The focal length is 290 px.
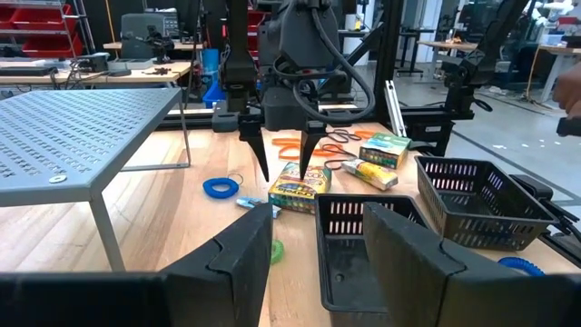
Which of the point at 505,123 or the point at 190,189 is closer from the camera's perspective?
the point at 190,189

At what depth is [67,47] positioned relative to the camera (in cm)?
363.3

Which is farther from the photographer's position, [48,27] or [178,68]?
[48,27]

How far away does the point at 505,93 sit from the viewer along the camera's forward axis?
502.2 centimetres

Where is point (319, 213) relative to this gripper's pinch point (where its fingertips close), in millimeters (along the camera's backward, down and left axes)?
(-197, 30, -17)

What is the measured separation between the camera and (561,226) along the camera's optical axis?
340 mm

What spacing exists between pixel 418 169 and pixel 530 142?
3523 millimetres

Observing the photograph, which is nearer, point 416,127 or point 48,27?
point 416,127

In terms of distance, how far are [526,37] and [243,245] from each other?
6.11m

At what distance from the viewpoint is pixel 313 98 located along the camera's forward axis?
33.5cm

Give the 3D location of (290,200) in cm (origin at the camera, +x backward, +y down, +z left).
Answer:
(-40.0, 4.6, 0.3)

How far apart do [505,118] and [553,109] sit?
39.63 inches

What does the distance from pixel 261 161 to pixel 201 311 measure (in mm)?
366

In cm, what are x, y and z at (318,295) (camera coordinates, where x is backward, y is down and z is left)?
(-27.9, 12.3, -2.4)

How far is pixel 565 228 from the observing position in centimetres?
33.7

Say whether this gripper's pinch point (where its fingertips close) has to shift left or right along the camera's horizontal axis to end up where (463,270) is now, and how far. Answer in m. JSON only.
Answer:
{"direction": "right", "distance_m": 0.025}

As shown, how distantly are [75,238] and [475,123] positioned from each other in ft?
13.74

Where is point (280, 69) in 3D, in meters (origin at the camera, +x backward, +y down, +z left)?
(-0.320, -0.105, 0.013)

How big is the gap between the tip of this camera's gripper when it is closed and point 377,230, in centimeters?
2.4

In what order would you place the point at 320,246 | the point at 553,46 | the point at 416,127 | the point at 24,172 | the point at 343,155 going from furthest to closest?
the point at 553,46
the point at 416,127
the point at 343,155
the point at 320,246
the point at 24,172

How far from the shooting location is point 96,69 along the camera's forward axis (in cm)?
179.1

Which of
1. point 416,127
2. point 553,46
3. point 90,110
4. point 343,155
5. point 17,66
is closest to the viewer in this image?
point 90,110

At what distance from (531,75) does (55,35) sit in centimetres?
665.2

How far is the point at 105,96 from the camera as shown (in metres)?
0.42

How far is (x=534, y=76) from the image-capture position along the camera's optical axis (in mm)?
4495

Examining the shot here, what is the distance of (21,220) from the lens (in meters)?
0.38

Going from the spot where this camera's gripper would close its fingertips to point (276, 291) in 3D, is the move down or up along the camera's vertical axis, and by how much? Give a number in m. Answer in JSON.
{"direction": "down", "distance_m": 0.102}
